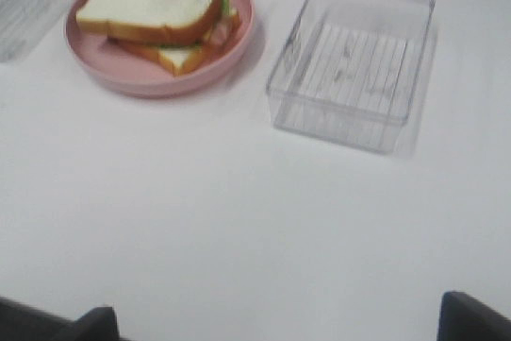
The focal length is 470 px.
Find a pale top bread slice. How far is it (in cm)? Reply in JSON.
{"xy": [177, 23], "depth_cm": 46.9}
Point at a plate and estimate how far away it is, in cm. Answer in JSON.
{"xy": [124, 73], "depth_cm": 50.6}
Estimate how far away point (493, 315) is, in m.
0.105
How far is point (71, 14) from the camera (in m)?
0.515
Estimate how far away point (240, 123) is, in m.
0.473
